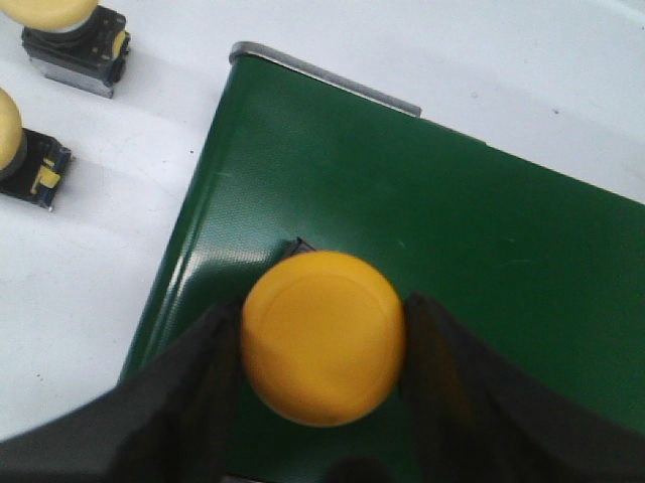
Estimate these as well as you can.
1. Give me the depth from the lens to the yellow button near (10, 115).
Roughly 16.8 cm.
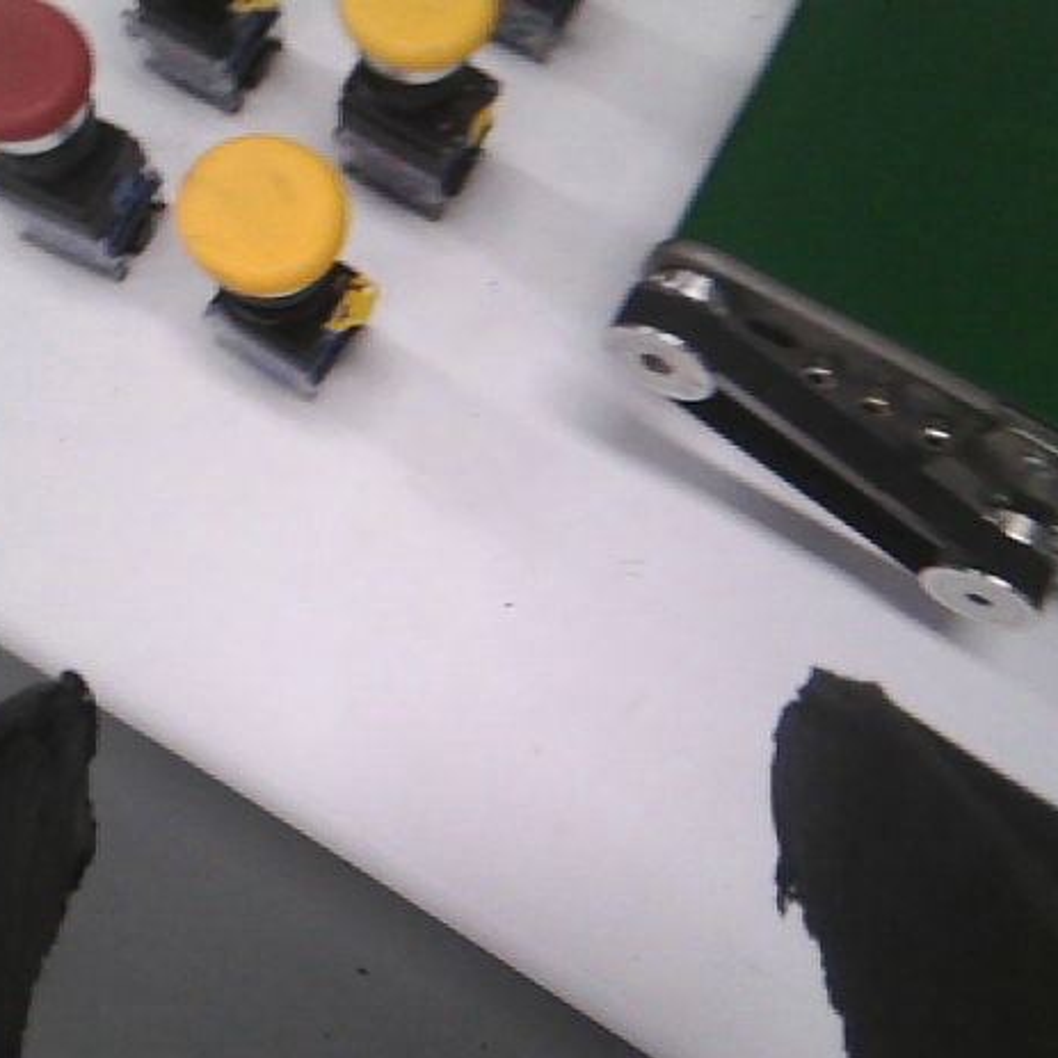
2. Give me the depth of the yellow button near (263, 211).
Roughly 24.6 cm.
